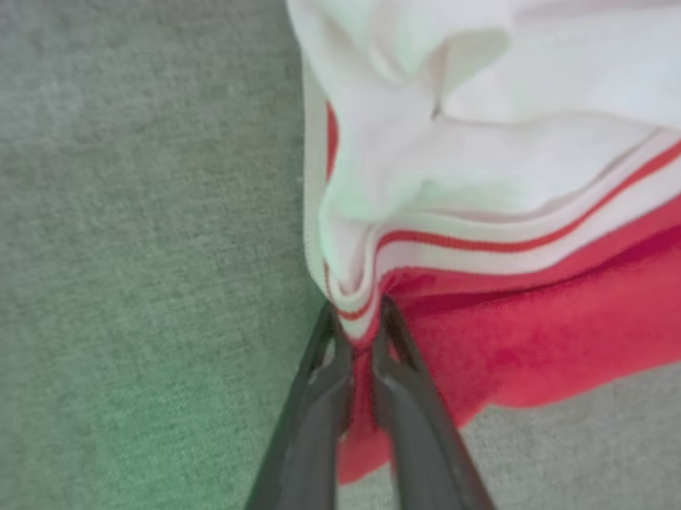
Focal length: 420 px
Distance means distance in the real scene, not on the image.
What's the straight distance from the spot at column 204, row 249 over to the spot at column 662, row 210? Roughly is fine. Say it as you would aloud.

Twelve centimetres

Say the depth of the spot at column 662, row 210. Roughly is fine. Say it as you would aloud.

Eleven centimetres

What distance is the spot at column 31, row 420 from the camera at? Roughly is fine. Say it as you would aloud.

Eleven centimetres

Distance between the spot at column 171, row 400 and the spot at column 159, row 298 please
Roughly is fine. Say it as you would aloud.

Three centimetres

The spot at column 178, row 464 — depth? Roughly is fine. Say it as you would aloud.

Eleven centimetres

